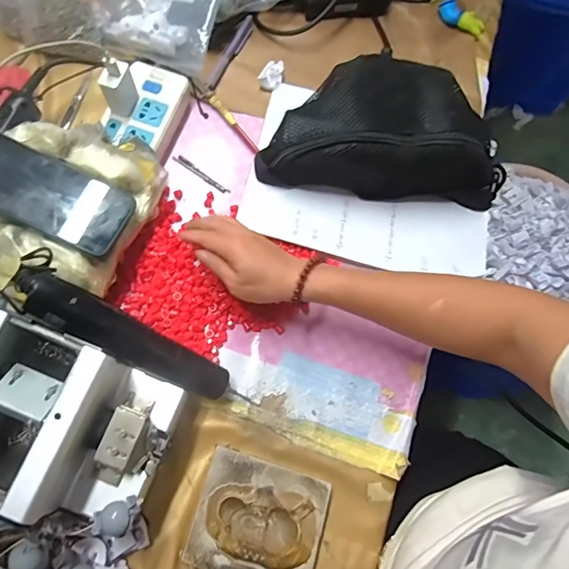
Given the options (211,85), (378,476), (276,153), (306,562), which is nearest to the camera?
(306,562)

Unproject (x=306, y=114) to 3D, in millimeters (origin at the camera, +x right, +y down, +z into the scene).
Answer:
(22, -194, 503)

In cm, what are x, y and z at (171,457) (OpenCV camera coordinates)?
(-11.5, 17.3, 42.0)

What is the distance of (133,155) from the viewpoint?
0.45 meters

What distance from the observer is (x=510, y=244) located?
0.86 metres

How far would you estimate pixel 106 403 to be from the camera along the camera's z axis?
0.35m

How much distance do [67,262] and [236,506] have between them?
286mm

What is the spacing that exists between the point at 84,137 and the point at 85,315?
0.20 metres

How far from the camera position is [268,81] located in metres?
0.58

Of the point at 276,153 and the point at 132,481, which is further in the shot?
the point at 276,153

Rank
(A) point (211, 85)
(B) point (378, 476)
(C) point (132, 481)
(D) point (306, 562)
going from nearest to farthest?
1. (C) point (132, 481)
2. (D) point (306, 562)
3. (B) point (378, 476)
4. (A) point (211, 85)

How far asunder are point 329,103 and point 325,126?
0.03 meters

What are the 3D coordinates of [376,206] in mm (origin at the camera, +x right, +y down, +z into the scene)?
(108, -95, 541)

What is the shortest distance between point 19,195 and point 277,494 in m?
0.38

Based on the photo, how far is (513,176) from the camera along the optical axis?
38.21 inches

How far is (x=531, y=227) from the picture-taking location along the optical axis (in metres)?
0.88

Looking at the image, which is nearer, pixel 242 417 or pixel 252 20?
pixel 242 417

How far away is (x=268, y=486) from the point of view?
16.12 inches

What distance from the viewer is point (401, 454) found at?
1.487 feet

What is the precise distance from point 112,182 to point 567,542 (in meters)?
0.44

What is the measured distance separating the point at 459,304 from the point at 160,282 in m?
0.29

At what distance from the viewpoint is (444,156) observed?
0.50 metres

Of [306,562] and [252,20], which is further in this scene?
[252,20]
